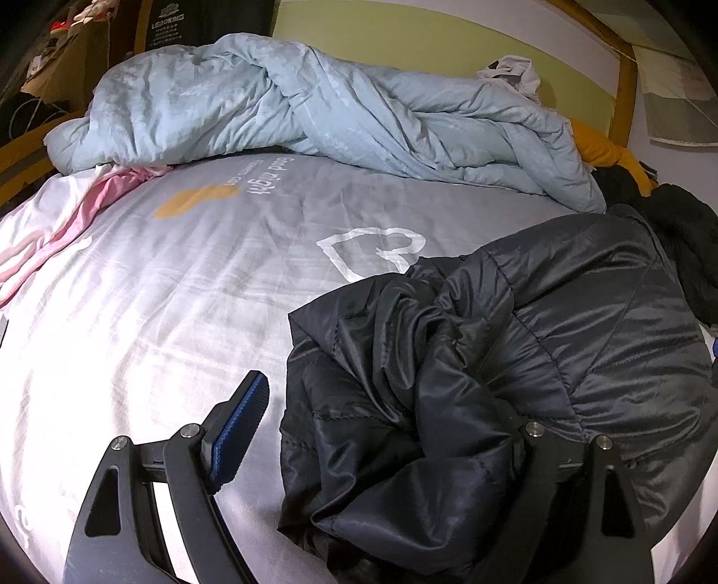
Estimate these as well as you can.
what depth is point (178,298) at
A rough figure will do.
About 0.19 m.
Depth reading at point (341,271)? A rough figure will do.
The depth is 0.24 m.
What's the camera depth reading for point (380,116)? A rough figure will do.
Looks like 0.43 m.
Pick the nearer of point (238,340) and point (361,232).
The nearer one is point (238,340).
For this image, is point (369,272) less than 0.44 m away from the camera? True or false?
True
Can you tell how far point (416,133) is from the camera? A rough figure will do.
About 0.44 m from the camera.
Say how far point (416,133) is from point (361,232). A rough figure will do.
They're about 0.29 m apart.
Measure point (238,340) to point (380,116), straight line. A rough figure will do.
Roughly 0.46 m in a straight line.
